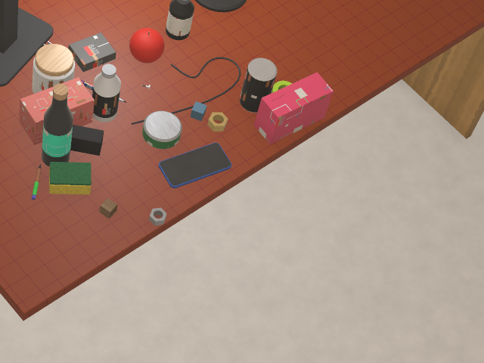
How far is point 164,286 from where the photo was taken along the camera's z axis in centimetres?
329.9

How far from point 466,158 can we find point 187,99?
3.988 ft

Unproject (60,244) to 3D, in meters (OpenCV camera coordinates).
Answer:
(-0.372, 0.129, 2.543)

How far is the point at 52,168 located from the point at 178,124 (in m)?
0.30

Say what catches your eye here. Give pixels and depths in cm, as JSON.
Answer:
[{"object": "nut", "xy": [217, 125], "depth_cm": 276.0}]

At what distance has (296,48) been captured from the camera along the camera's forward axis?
2.96m

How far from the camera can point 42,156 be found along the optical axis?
2643 mm

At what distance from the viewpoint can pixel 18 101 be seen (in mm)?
2732

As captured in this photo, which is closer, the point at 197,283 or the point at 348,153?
the point at 197,283

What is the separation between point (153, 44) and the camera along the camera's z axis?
9.193 ft

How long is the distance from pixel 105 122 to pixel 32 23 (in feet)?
1.04

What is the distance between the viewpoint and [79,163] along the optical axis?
2616 millimetres

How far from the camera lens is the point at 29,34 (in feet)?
9.30

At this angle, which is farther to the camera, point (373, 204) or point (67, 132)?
point (373, 204)

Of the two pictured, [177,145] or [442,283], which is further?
[442,283]

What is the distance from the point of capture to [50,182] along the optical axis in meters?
2.58

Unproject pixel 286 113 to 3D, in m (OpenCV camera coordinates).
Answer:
(0.098, -0.149, 2.711)

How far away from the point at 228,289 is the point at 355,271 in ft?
1.19
